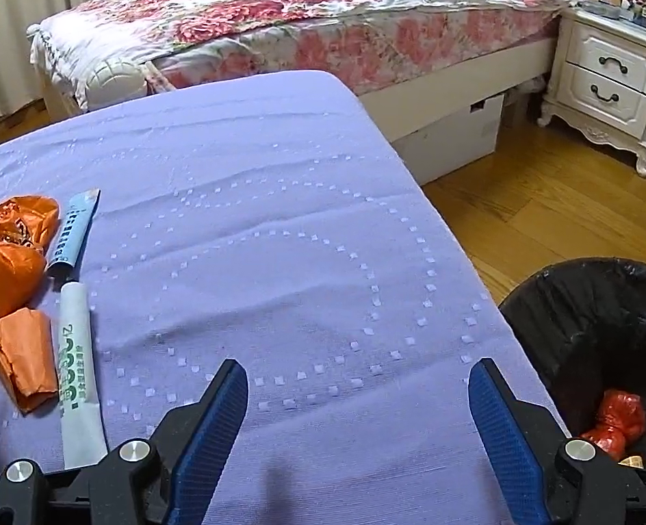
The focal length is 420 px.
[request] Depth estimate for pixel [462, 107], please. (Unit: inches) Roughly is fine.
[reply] 46 inches
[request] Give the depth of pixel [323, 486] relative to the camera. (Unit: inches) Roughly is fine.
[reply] 5 inches
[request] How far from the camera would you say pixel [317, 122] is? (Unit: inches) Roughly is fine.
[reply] 12 inches
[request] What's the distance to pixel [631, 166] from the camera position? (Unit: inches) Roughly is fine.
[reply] 54 inches
